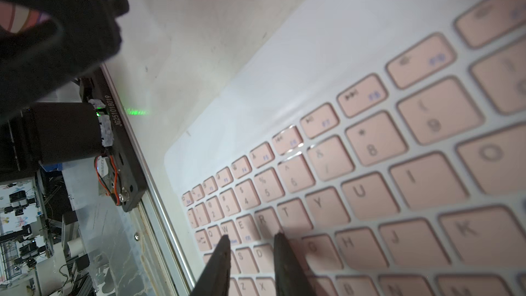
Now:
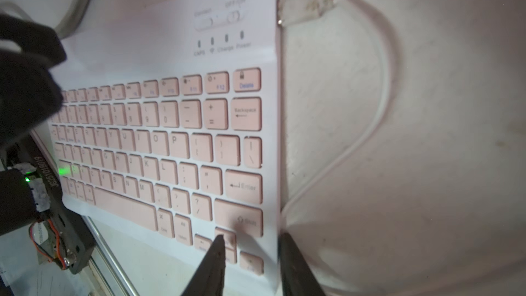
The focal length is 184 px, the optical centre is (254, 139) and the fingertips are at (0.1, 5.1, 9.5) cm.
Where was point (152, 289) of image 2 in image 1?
[196, 244]
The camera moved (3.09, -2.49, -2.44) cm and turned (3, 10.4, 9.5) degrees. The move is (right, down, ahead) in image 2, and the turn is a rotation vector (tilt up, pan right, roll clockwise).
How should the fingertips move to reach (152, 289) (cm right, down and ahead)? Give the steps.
Match in image 1: (196, 244)
Lens distortion: small
With the camera's turn undone = (196, 244) rotated by (-3, -10.4, -9.5) degrees = (176, 277)
Shift in x = 176 - 152 = 24 px
Pixels from centre = 176 - 254 = -78 px
Depth = (focal length * move right - pixels from centre * move ahead) / shift = (184 * 3.09 - (-78) * (-2.44)) / 24 = (568.56 - 190.32) / 24 = 378.24 / 24 = 15.8 cm
Right of the camera ~ -8.7 cm
Down from the camera ~ 12.0 cm
From the fingertips = (right, down, depth) - fingertips = (-8.7, 12.0, 15.8) - (0.1, 5.1, 9.5) = (-8.8, 6.9, 6.3) cm
Between the fingers? no
